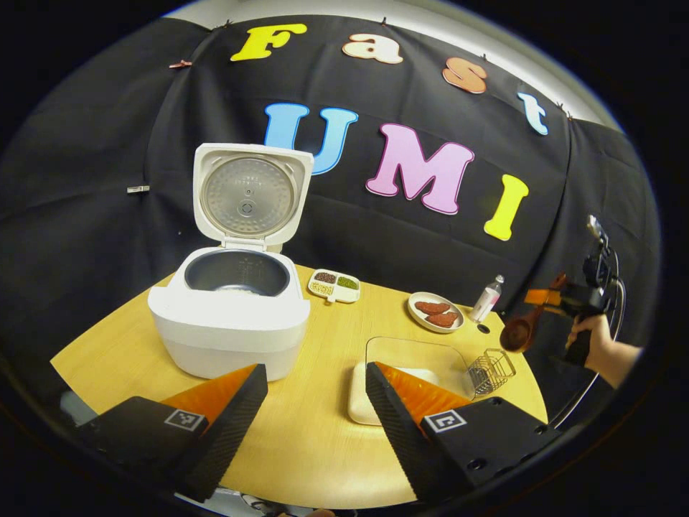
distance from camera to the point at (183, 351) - 23 cm
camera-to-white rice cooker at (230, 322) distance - 23 cm
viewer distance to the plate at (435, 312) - 68 cm
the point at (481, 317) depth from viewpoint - 67 cm
